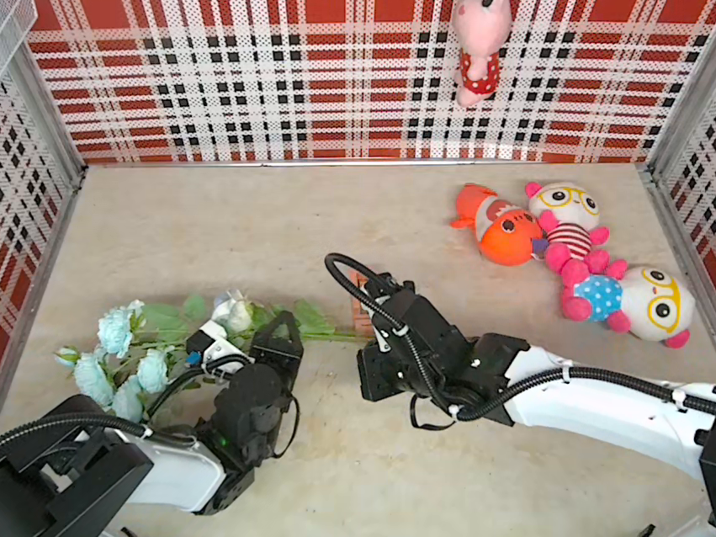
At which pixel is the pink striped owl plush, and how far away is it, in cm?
(570, 216), 106.4 cm
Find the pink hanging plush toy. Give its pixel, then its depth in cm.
(482, 12), 91.6 cm
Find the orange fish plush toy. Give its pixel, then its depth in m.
(506, 235), 1.013 m
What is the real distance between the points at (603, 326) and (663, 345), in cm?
9.2
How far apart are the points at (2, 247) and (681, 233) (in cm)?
123.0
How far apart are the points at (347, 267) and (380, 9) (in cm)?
51.4
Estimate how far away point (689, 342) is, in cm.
96.0
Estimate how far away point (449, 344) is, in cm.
65.2
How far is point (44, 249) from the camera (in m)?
1.17
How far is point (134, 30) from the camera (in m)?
1.04
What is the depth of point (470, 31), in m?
0.93
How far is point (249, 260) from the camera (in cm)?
109.8
